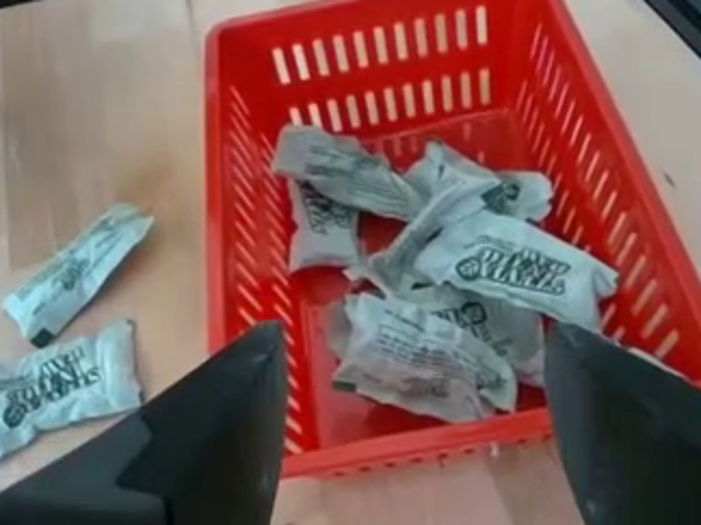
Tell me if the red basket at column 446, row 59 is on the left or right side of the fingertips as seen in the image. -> right
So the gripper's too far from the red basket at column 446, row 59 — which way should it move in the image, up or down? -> up
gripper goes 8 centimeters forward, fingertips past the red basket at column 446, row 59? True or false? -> false
